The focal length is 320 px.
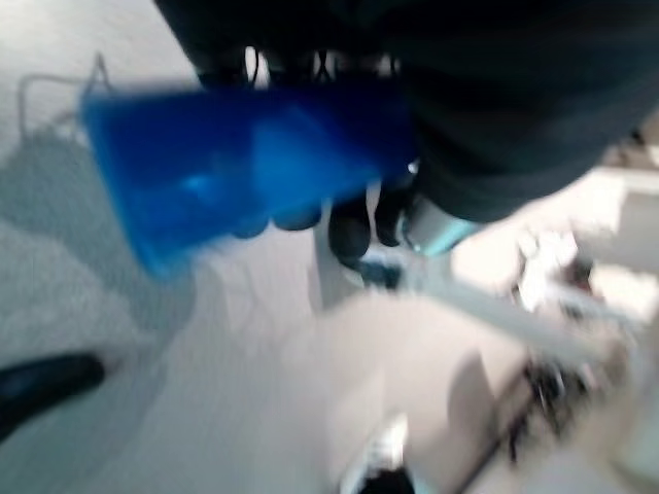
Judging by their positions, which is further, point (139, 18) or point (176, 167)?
point (139, 18)

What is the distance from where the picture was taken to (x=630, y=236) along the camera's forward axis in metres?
1.374

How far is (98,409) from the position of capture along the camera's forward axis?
17.82 inches

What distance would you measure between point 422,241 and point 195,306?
1.511 feet

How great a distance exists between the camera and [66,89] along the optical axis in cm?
32.8

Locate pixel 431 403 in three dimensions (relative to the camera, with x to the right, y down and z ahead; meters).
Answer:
(0.331, 0.482, 1.111)

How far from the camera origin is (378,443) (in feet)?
2.948

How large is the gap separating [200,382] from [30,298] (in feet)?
0.864

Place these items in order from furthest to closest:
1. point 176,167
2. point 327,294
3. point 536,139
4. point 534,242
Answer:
point 534,242 > point 327,294 > point 176,167 > point 536,139

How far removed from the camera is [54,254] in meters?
0.365

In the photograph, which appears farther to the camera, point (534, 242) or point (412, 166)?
point (534, 242)

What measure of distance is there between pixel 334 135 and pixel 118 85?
388 millimetres

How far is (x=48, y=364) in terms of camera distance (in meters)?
0.385

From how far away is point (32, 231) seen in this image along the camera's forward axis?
0.347 m

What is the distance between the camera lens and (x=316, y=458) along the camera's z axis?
0.819 meters

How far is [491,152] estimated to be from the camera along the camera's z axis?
0.199ft

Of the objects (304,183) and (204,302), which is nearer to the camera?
(304,183)

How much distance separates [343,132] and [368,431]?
98.0 cm

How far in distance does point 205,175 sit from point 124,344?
0.469 metres

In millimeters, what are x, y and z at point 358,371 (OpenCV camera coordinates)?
(57, 264, 795)

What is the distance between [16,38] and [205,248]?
397 millimetres

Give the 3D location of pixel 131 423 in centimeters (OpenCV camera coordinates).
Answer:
(-30.9, 24.2, 49.0)

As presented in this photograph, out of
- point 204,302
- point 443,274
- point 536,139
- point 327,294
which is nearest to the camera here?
point 536,139
